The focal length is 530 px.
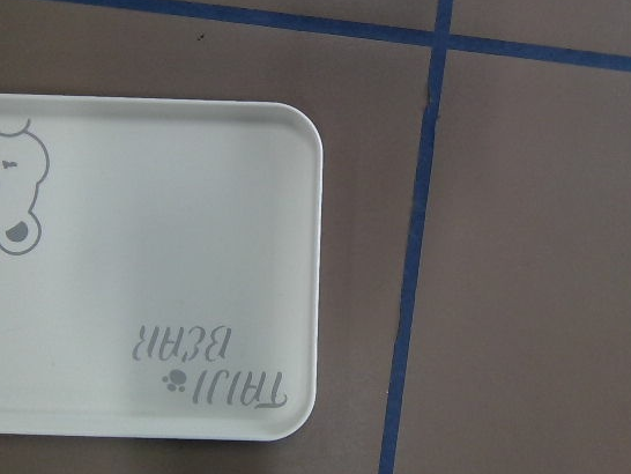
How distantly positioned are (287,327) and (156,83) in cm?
18.6

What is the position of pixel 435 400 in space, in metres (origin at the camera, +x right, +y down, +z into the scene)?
(0.083, 0.113, 0.366)

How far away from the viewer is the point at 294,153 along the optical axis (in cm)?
36.0

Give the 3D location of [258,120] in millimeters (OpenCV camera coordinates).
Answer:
(-38, -78, 359)

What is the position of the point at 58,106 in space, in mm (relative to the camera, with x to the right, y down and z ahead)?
(-170, -86, 361)

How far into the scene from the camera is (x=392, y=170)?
1.186ft

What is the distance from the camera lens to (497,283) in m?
0.363

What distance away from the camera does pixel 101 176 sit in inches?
14.32

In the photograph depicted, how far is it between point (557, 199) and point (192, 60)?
26.4 centimetres

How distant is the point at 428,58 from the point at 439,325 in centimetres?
18.2

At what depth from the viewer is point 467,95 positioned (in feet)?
1.179

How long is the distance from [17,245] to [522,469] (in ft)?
1.243

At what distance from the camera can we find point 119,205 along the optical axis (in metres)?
0.364

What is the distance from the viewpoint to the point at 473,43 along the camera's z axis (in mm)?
359

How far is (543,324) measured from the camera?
1.193 feet

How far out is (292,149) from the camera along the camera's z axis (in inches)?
14.17

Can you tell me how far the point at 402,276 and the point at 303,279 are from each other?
68 millimetres

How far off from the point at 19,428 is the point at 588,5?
480 mm
